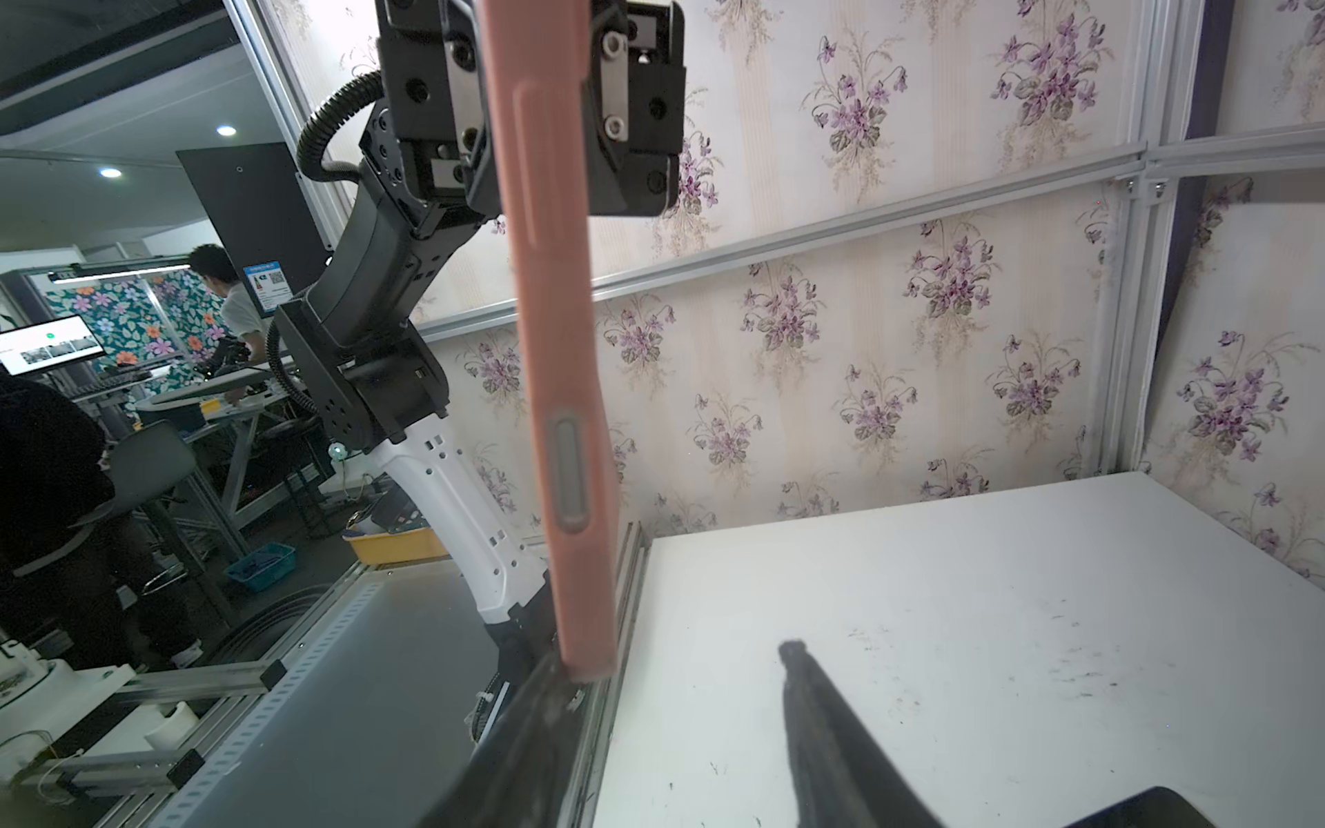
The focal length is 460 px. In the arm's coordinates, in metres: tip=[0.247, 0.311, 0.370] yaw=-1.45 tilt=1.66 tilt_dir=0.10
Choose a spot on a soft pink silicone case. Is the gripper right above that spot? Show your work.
Soft pink silicone case: pixel (535, 32)
Spot straight below the gripper: (670, 676)
Error right in the image ≈ 0.006 m (measured in the arm's xy plane; from this camera angle, the point appears left of the landing spot)
Error up in the image ≈ -0.004 m
Image right, in the arm's axes = (cos(yaw), sin(yaw)) = (cos(-1.45), sin(-1.45)) = (0.121, -0.993)
Image up, in the arm's axes = (-sin(yaw), cos(yaw)) = (0.993, 0.121)
Move = error right · image right + error up · image up = 0.006 · (0.121, -0.993) + (-0.004) · (0.993, 0.121) = (-0.003, -0.006) m
New position = tip + move = (0.247, 0.311) + (-0.003, -0.006) = (0.244, 0.305) m
Distance to move = √((-0.003)² + (-0.006)²) = 0.007 m
Lined up (within 0.02 m)? 0.007 < 0.02, so yes
